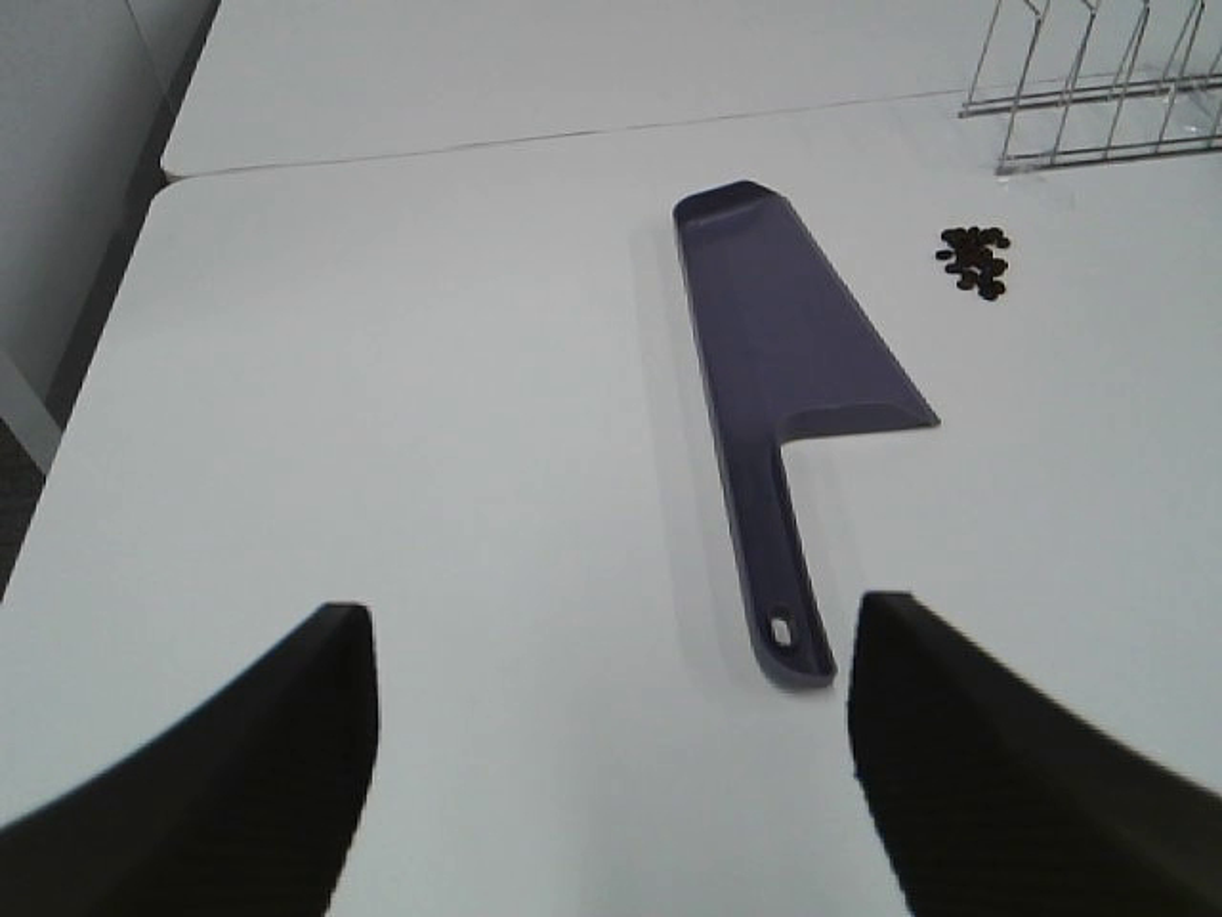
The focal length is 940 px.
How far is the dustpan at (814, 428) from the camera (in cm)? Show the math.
Real span ≈ 11.3 cm
Endpoints: (716, 447), (930, 407)
Apparent span = √((930 − 716)² + (447 − 407)²) = 218 px
Depth = focal length × real span / apparent span = 940 × 11.3 / 218 = 48.7 cm
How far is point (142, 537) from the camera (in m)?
0.456
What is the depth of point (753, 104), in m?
0.680
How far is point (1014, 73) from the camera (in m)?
0.687
